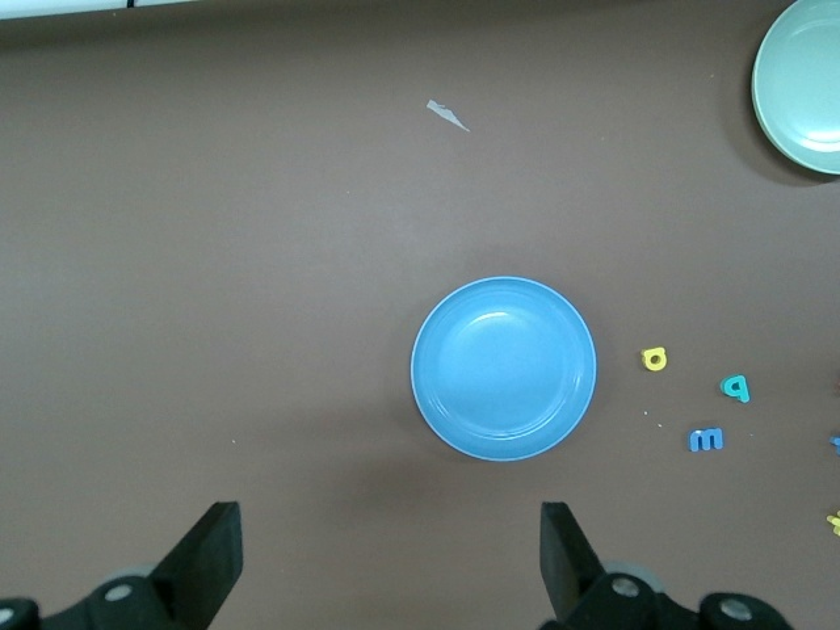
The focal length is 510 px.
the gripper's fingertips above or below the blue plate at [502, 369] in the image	below
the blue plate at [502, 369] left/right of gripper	right
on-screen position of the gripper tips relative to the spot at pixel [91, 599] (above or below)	above
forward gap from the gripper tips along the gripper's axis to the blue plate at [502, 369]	39 centimeters
